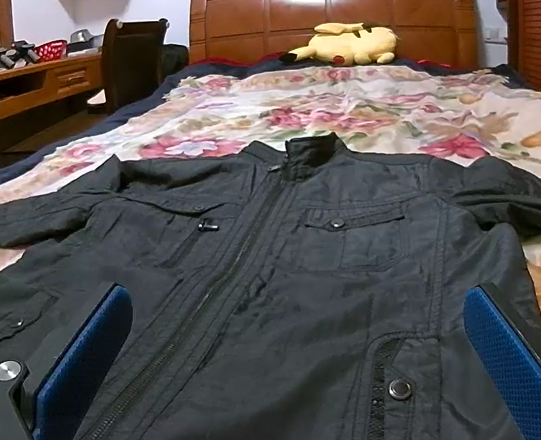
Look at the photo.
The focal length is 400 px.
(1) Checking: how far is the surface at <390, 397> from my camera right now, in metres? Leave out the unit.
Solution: 0.166
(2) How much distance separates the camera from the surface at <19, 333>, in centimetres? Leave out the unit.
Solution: 20.0
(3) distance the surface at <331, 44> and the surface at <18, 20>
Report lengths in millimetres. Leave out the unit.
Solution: 1626
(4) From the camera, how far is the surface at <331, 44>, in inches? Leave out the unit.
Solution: 64.0
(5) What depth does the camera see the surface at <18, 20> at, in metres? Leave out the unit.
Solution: 1.633
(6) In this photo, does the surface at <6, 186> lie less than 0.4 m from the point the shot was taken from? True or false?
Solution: false
